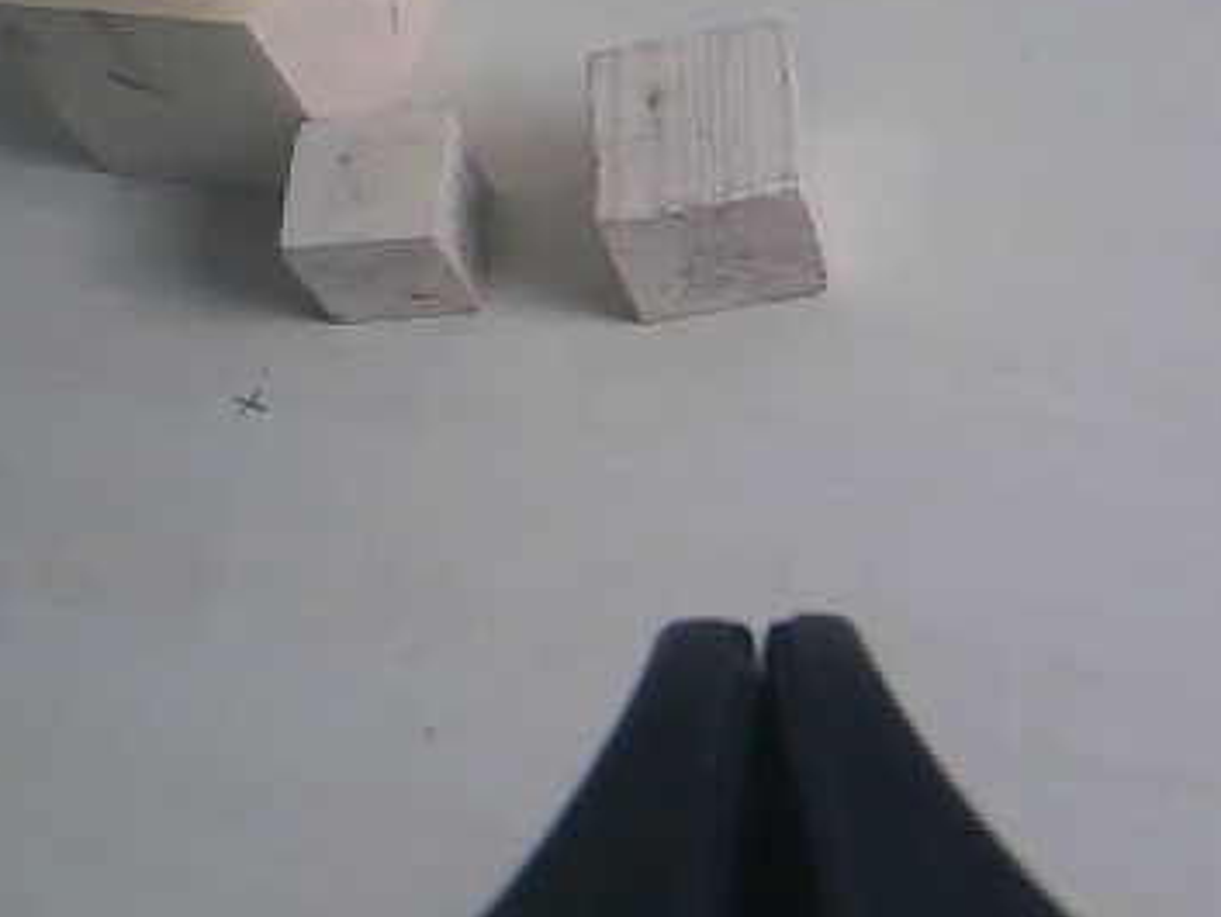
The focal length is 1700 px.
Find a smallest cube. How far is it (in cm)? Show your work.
Location: (385, 209)
Endpoints: (283, 226), (490, 207)
Size in pixels = sqrt((490 - 283)**2 + (226 - 207)**2) = 208 px
Real size ~ 5.3 cm
Distance = focal length * real size / size in pixels = 1700 * 5.3 / 208 = 43.3 cm
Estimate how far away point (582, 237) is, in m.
0.45
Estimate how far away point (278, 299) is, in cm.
45.7
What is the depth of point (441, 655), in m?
0.40
